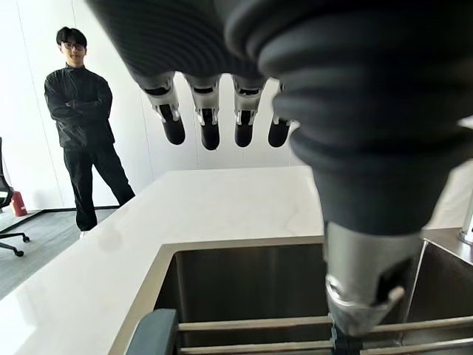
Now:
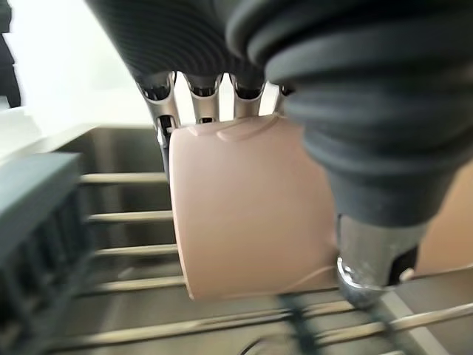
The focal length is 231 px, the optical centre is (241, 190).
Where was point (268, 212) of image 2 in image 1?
out of view
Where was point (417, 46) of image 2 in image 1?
on the gripper
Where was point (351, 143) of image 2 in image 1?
on the gripper
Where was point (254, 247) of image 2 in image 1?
out of view
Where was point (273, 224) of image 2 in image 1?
out of view
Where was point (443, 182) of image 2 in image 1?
on the gripper
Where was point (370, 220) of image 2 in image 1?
on the gripper
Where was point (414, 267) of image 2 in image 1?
on the gripper
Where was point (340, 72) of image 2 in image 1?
on the gripper
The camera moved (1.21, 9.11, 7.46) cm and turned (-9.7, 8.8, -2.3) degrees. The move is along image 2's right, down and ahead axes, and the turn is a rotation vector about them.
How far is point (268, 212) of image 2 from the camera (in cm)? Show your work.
In image 1: out of view, so can't triangulate
Depth by eye ≈ 8.2 cm
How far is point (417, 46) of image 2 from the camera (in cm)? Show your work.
In image 1: it moves with the camera, so can't triangulate
Depth by eye ≈ 3.9 cm
